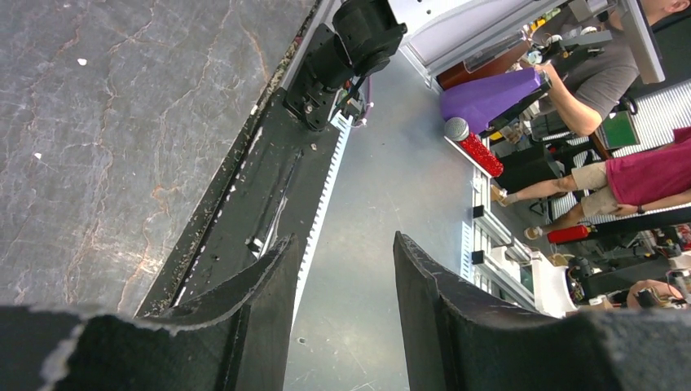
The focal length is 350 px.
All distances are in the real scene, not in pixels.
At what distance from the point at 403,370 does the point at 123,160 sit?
431 millimetres

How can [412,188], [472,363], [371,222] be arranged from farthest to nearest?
[412,188] → [371,222] → [472,363]

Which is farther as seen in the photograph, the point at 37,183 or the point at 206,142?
the point at 206,142

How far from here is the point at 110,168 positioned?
307 millimetres

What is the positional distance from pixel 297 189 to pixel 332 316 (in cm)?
16.3

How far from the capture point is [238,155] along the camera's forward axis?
40.4 centimetres

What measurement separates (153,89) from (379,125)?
36.4 cm

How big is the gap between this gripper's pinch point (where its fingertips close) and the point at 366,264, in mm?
359

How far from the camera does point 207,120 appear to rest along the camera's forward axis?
38.8cm

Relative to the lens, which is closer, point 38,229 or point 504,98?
point 38,229

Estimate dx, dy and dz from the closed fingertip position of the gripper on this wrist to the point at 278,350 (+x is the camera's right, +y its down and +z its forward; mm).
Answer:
(-19, 26, -49)

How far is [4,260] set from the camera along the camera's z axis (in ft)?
0.805

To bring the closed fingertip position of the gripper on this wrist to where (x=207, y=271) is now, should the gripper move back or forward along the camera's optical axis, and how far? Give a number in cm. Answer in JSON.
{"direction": "forward", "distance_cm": 19.2}

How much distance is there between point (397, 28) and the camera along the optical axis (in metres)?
0.423

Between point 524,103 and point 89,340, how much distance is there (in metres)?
0.885

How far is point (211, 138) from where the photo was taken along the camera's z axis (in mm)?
385

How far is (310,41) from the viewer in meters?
0.546

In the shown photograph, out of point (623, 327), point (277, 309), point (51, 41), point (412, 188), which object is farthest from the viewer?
point (412, 188)

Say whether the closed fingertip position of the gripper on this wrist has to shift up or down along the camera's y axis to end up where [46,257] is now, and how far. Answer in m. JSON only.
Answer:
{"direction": "down", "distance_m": 0.026}

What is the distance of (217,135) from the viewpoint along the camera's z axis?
0.391 metres

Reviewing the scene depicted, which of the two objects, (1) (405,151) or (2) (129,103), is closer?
(2) (129,103)

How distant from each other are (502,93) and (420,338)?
0.753m

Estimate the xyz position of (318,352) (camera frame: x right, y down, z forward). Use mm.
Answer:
(-38, 177, 402)

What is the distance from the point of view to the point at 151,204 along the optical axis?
324mm

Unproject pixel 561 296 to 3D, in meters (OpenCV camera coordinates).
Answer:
(0.512, 0.242, 0.855)

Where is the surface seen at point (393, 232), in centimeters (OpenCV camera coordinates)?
(6.6, 5.6, 56.3)

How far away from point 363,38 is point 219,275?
0.316m
